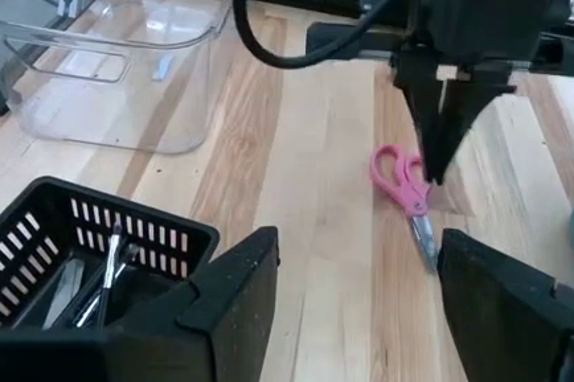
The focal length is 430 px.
Prompt: left or right to line up w/ the blades near [425, 237]? Answer in JSON.
Response: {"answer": "right"}

Prompt: how much further forward from the fingertips to the blades near [425, 237]
Use centimetres. A rough figure will do. Answer in JSON.
Response: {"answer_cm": 19}

